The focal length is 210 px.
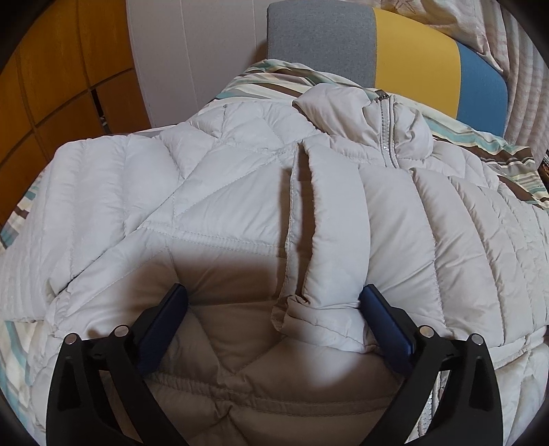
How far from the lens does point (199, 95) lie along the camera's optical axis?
1012mm

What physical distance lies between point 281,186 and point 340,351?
9.3cm

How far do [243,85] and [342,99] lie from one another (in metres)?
0.36

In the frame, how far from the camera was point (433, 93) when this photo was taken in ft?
1.61

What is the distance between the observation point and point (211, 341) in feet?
0.28

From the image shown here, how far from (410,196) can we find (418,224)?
0.084ft

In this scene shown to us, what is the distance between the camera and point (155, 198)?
0.11 metres

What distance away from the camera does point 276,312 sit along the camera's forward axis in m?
0.09

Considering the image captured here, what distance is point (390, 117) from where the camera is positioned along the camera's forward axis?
0.508ft

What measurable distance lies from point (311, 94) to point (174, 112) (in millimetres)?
1322

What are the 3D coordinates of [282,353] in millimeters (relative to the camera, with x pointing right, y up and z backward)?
(3, -52, -78)

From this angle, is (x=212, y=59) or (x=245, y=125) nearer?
(x=245, y=125)

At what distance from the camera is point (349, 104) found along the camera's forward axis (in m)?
0.16

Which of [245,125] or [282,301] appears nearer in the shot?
[282,301]

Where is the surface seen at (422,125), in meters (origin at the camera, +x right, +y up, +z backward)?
(0.151, 0.107, -0.159)

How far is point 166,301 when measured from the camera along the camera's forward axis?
8.0 centimetres
